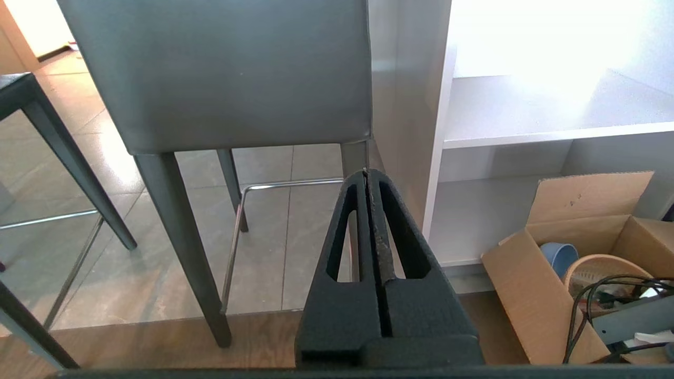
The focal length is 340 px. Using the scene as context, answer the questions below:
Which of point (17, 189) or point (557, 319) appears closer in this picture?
point (557, 319)

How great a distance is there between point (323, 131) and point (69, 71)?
319.6cm

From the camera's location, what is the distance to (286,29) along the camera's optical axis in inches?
15.89

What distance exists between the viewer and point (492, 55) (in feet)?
2.692

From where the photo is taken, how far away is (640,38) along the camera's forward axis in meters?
0.738

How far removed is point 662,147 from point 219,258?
1.148m

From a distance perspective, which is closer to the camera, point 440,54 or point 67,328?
point 440,54

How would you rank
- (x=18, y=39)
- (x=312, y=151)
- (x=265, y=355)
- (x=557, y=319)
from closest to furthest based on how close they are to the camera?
(x=557, y=319)
(x=265, y=355)
(x=312, y=151)
(x=18, y=39)

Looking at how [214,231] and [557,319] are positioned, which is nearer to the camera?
[557,319]

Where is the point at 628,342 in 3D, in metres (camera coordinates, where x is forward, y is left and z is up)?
(0.521, -0.457, -0.236)

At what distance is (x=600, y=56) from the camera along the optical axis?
823mm

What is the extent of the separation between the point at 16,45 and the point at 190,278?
3.167 metres

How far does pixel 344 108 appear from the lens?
464mm

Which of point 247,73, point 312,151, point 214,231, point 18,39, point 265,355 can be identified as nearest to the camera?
point 247,73

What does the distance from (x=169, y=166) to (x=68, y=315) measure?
0.676 meters

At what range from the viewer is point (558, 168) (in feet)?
3.417

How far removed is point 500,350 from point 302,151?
1052 millimetres

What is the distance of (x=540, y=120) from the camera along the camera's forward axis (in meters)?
0.635

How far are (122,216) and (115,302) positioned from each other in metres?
0.396

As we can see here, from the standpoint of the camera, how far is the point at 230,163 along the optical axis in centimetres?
94.9

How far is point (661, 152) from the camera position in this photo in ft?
2.357

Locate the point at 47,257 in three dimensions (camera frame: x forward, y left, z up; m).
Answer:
(1.049, 0.929, -0.205)

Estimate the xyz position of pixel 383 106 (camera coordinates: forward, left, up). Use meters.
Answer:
(1.112, -0.147, 0.286)
